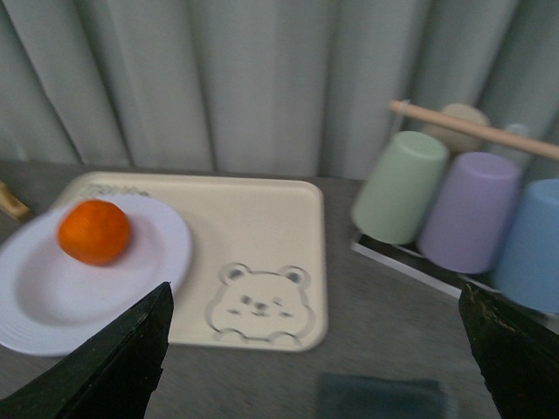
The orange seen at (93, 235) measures 77 millimetres across.
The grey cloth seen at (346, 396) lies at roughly 315 millimetres from the camera.
